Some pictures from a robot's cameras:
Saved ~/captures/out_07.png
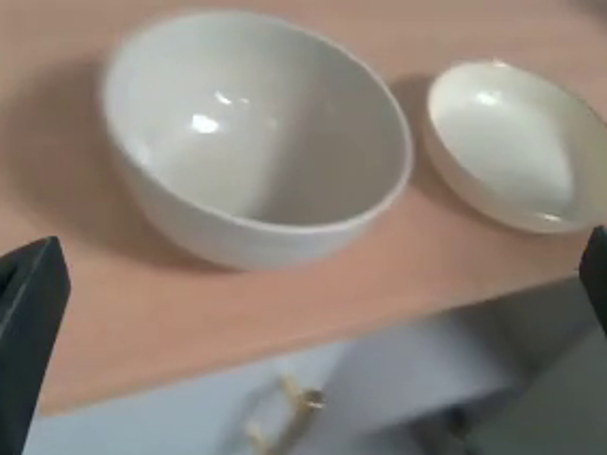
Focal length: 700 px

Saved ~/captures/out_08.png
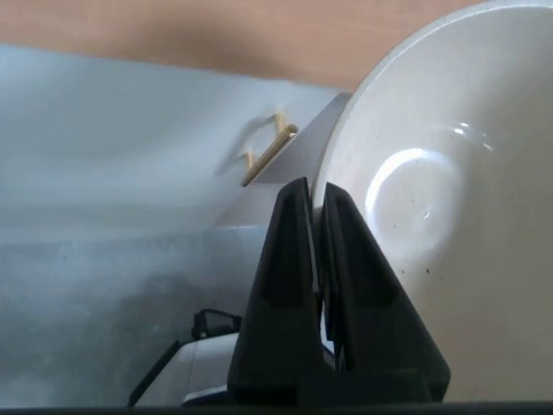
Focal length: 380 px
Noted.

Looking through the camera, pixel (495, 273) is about 16.5cm away.
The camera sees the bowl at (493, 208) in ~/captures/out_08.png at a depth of 16.8cm.
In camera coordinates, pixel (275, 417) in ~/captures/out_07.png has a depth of 44.4cm.
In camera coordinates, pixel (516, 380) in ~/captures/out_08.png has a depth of 14.2cm.
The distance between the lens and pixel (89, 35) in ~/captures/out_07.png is 41.7cm.
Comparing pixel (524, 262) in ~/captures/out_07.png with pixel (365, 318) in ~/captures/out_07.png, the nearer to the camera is pixel (365, 318) in ~/captures/out_07.png.
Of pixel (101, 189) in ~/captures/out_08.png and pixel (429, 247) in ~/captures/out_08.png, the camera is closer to pixel (429, 247) in ~/captures/out_08.png.
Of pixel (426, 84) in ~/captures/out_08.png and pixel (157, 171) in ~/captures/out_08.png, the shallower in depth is pixel (426, 84) in ~/captures/out_08.png.
